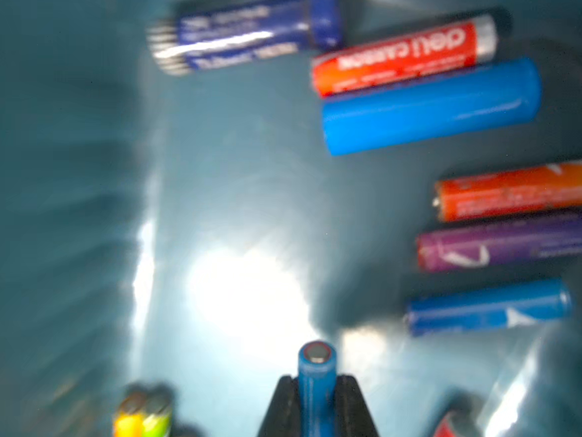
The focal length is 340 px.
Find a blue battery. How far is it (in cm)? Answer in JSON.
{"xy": [481, 98], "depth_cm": 7.7}
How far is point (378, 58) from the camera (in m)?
0.079
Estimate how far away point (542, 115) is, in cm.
8.6
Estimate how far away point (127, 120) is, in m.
0.096
